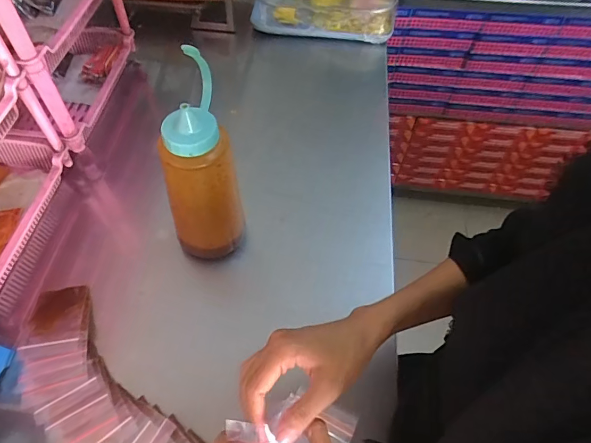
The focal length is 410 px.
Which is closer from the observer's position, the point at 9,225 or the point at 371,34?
the point at 9,225

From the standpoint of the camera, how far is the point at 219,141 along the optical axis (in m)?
0.43

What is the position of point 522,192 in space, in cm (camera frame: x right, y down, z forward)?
(86.3, -11.5, 164.9)

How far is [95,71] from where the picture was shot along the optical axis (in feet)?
2.48

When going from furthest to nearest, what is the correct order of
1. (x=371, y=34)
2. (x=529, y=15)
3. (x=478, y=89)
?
(x=478, y=89) > (x=529, y=15) > (x=371, y=34)

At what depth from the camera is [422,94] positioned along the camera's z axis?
1.31 metres

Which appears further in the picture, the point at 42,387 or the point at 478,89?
the point at 478,89

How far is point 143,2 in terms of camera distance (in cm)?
85.3

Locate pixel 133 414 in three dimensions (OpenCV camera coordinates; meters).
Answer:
(-0.178, 0.210, 0.434)

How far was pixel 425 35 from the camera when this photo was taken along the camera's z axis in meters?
1.15

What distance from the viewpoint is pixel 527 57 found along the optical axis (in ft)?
3.87

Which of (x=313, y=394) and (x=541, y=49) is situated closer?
(x=313, y=394)

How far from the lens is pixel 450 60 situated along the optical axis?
3.981 feet

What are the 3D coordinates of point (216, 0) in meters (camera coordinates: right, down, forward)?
(-0.173, -0.478, 0.862)

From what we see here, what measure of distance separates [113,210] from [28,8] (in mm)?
373

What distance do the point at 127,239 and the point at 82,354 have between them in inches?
15.61

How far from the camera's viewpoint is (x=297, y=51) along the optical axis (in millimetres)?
913

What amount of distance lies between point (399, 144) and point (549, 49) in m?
0.50

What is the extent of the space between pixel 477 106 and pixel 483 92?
5.3cm

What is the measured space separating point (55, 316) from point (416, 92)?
46.29 inches

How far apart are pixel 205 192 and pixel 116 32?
1.823ft

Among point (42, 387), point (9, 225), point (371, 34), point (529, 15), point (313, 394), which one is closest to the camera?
point (313, 394)

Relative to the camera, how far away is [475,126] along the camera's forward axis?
1404mm
